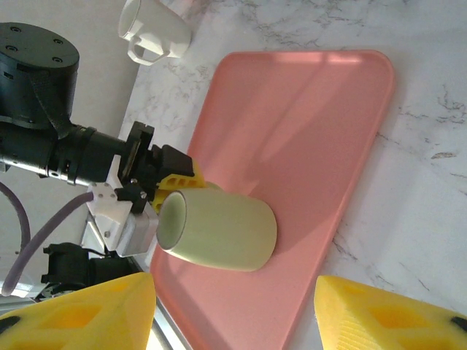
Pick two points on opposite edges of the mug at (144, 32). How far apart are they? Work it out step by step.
Actual size ≈ 12.6 cm
Opposite edges: (118, 32), (190, 32)
Size in the image = 190 - 118 = 72 px
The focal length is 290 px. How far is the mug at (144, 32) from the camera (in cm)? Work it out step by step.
Distance from the camera = focal length × actual size / size in the image = 290 × 12.6 / 72 = 50.8 cm
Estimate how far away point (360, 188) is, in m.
0.253
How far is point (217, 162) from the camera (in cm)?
40.8
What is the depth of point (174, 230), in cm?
25.8
